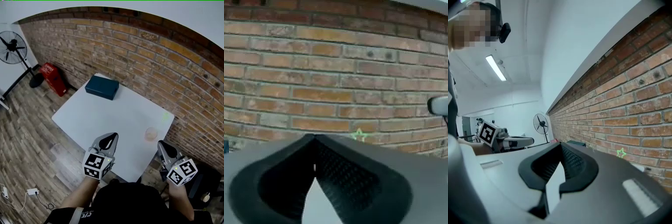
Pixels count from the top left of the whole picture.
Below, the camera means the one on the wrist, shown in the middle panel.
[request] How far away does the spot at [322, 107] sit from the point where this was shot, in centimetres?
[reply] About 58.0 cm from the camera.
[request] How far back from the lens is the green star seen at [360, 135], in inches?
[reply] Estimated at 25.4 in.
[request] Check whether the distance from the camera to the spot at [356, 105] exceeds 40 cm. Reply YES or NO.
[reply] YES
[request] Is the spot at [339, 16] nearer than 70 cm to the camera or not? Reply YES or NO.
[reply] YES
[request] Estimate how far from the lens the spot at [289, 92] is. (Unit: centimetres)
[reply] That's 54.0 cm.
